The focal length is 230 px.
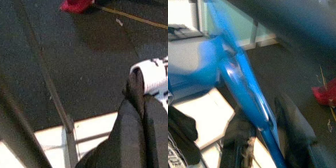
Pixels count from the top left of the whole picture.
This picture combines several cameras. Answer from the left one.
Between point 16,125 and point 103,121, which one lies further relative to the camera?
point 103,121

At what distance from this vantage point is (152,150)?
0.07m

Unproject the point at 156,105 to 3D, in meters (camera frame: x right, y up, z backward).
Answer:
(0.027, -0.008, -0.083)

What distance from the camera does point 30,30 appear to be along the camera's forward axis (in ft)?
1.60

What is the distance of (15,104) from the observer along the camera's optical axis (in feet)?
0.48

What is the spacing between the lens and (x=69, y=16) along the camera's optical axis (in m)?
1.30

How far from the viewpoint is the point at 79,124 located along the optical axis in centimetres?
90.2

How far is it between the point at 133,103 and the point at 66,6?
4.407ft

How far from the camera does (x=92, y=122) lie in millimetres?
895

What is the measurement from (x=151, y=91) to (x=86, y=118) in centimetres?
82.2

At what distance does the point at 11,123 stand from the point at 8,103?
0.01 meters

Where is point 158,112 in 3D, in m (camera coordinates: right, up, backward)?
(0.026, -0.010, -0.078)

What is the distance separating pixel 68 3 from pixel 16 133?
1298 mm

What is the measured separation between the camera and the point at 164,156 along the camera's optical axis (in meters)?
0.06

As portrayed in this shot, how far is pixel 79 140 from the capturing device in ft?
2.79

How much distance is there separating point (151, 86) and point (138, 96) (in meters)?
0.01

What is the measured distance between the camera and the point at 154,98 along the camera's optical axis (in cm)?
9.1

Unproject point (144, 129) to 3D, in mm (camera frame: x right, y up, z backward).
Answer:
(20, -15, -74)

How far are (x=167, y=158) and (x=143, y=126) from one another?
1.5 centimetres
